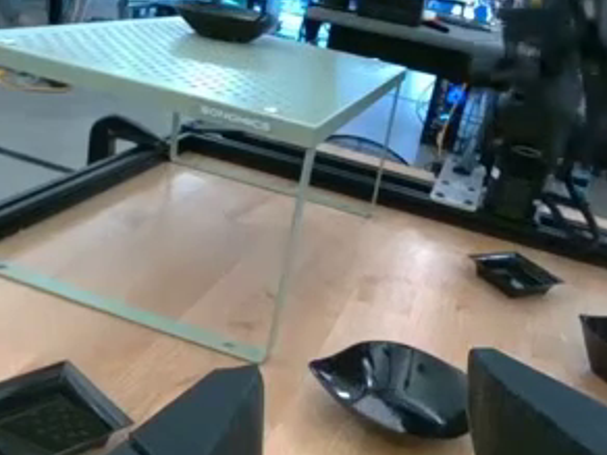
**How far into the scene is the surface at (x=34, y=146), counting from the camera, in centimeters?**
314.2 centimeters

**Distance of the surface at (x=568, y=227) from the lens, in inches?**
27.6 inches

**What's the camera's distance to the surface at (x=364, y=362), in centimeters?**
39.5 centimeters

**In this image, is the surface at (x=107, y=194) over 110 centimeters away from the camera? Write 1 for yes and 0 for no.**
0

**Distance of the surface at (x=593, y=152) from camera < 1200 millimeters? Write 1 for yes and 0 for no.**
1

